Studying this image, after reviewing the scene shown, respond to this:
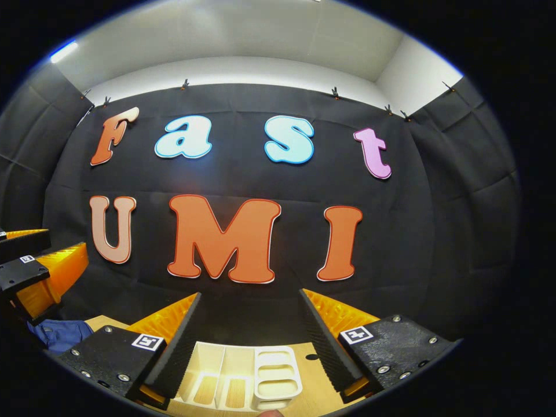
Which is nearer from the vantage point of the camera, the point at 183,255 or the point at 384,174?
the point at 183,255

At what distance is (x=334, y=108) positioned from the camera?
2.394ft

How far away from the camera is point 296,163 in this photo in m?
0.642

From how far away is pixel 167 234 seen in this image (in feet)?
1.787

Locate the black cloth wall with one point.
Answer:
[427,231]

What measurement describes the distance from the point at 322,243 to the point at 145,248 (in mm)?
634

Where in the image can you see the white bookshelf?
(242, 376)

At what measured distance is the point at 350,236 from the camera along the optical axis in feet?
2.113

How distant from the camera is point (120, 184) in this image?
52.7 centimetres

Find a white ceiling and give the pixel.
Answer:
[242, 35]

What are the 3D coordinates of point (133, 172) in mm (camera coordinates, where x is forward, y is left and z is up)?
(542, 542, 163)

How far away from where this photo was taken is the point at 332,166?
26.30 inches

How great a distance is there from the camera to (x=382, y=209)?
27.09 inches

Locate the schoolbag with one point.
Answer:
[59, 336]

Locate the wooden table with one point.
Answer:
(317, 370)

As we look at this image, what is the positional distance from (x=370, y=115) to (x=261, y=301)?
42.72 inches

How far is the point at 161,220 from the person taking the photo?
0.546 metres

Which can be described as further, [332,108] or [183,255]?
[332,108]

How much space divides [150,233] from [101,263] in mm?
346

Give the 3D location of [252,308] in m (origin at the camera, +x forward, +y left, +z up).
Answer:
(0.573, 0.076, -0.404)

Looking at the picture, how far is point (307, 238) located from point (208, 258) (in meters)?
0.334
